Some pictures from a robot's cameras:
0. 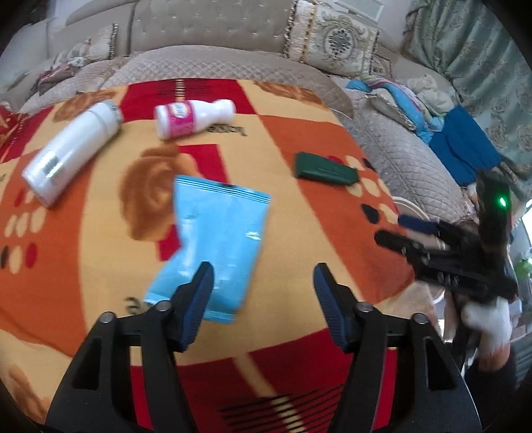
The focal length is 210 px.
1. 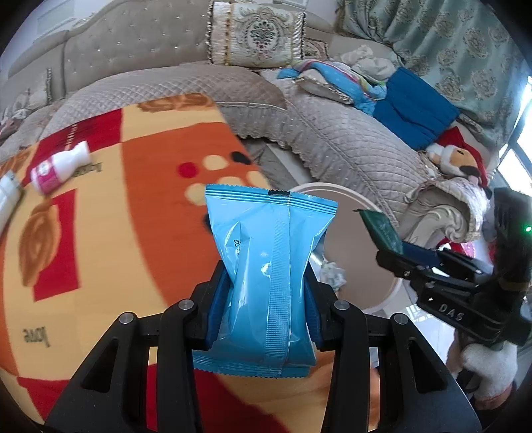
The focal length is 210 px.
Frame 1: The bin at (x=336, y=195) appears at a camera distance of 16.1 inches.
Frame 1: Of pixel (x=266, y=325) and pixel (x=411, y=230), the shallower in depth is pixel (x=266, y=325).
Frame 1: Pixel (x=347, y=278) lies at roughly 19.2 inches from the camera.
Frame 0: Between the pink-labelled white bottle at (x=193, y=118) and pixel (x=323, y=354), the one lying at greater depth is the pink-labelled white bottle at (x=193, y=118).
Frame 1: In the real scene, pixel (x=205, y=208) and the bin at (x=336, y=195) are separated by 11.4 inches, point to point.
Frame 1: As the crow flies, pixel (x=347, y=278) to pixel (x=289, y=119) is 35.2 inches.
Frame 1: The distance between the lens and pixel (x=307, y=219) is 4.7 inches.
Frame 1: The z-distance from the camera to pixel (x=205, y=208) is 8.8 inches.
